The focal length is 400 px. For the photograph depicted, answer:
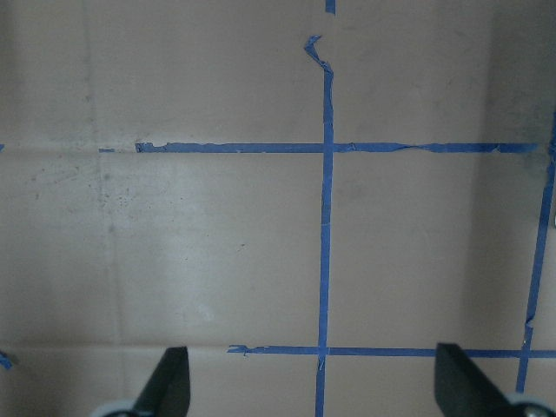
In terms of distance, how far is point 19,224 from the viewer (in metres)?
0.46

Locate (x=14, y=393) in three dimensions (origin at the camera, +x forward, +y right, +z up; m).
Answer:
(0.511, -0.345, -0.241)

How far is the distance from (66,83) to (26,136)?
0.08 meters

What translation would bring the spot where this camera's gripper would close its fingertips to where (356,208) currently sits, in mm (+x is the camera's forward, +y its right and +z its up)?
(286, 71, 57)

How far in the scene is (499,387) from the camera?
1.592 ft

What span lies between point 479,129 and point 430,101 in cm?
6.1

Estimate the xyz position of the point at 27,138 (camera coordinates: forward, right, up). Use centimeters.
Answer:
(44.2, -28.3, 7.4)

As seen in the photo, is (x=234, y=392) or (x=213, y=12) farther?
(x=234, y=392)

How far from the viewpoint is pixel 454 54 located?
409mm

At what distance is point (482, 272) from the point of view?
45.5 centimetres

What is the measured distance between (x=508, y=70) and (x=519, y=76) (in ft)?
0.04

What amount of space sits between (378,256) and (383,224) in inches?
1.49

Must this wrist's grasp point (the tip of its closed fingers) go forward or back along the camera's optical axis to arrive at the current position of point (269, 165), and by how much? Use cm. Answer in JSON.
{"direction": "forward", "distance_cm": 27.9}

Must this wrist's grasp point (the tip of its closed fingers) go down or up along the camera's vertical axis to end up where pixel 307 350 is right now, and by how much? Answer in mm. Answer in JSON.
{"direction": "down", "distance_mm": 114}

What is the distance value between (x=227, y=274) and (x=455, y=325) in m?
0.27

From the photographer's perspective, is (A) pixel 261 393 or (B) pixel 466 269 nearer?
(B) pixel 466 269

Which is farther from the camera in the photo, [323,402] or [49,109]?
[323,402]

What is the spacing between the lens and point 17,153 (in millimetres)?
446

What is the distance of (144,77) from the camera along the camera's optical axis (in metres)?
0.42

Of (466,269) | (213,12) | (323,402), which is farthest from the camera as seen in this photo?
(323,402)

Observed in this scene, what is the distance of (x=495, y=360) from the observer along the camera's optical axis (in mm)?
478

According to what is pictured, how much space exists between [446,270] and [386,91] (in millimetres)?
211

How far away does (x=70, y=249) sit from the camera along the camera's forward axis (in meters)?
0.47

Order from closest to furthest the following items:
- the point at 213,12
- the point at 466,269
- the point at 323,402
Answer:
1. the point at 213,12
2. the point at 466,269
3. the point at 323,402

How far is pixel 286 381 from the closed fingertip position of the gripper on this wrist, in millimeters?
368

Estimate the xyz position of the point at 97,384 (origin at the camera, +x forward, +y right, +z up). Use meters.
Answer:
(0.503, -0.233, -0.225)

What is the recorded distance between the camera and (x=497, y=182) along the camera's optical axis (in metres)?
0.43
